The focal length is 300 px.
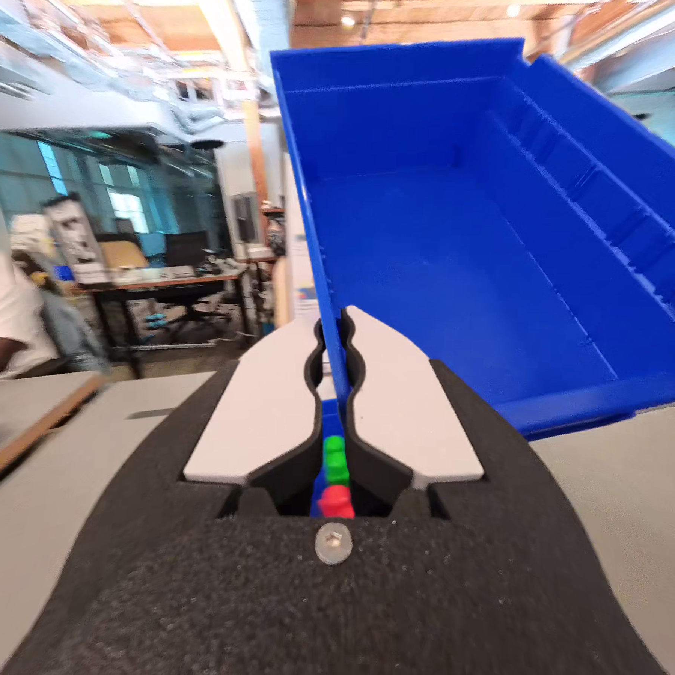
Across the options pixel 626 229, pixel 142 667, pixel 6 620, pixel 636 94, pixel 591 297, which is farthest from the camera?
pixel 636 94

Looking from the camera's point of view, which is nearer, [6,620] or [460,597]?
[460,597]

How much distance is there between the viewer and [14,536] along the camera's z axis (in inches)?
16.30

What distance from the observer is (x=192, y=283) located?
98.24 inches

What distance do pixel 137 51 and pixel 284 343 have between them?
556.1 centimetres

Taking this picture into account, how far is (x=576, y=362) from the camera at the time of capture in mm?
210

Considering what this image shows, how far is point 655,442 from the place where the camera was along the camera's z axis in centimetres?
49.3

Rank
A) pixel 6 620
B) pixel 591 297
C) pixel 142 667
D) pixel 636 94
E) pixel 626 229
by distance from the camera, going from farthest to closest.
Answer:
pixel 636 94, pixel 6 620, pixel 591 297, pixel 626 229, pixel 142 667

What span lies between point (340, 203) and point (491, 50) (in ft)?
0.558

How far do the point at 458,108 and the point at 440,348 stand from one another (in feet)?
0.756

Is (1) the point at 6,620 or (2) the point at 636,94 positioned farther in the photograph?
(2) the point at 636,94

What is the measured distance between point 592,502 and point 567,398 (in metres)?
0.400

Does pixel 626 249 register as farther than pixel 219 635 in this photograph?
Yes

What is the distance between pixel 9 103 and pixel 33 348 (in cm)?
539.2

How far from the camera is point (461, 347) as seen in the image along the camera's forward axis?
218 millimetres

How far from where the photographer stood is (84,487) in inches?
18.93

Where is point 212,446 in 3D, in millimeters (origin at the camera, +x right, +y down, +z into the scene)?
(-28, 24, 69)

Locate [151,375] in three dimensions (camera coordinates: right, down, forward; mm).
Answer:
(-1462, 288, 2372)

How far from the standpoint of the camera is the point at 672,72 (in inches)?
172.72

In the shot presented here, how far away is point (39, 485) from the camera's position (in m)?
0.491

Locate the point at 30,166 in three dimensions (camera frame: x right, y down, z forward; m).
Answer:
(-5.035, -2.829, 4.904)

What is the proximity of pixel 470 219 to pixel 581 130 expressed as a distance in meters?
0.092

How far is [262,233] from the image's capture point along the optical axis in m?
1.963
